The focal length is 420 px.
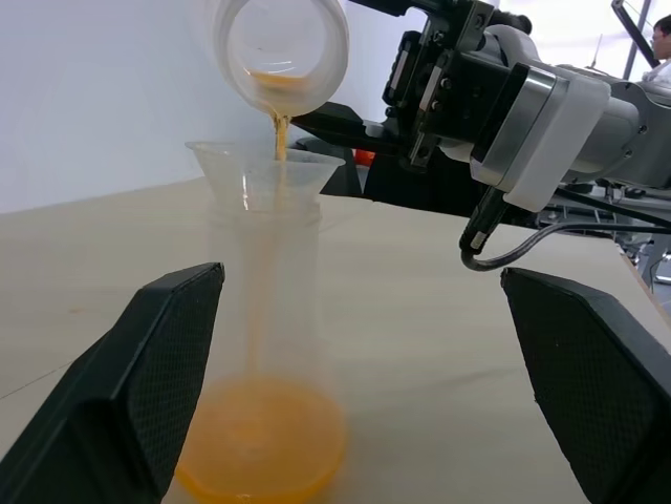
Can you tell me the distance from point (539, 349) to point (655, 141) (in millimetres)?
156

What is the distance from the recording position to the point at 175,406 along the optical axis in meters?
0.072

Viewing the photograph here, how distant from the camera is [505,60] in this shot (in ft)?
0.567

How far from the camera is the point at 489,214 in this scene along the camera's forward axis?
17.5cm

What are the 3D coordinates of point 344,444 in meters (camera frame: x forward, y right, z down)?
(0.222, 0.005, 0.103)

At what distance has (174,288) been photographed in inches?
2.94

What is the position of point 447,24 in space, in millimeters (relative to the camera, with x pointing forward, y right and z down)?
(161, 44, -90)

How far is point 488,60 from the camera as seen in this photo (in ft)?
0.540

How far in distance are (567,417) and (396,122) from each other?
15.0cm

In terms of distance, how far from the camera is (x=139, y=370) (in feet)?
0.198

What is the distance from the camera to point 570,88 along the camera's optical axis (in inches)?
5.63

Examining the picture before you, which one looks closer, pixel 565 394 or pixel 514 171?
pixel 565 394

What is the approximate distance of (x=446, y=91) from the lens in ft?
0.538

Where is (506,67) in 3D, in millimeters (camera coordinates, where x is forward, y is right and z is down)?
(166, 70, -75)

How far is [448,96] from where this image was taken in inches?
6.50

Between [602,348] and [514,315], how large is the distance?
2.9 cm

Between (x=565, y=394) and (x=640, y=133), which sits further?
(x=640, y=133)

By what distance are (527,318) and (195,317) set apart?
0.228 feet

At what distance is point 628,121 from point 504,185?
0.215 feet

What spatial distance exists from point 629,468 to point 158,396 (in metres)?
0.073

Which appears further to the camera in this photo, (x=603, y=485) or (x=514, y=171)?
(x=514, y=171)
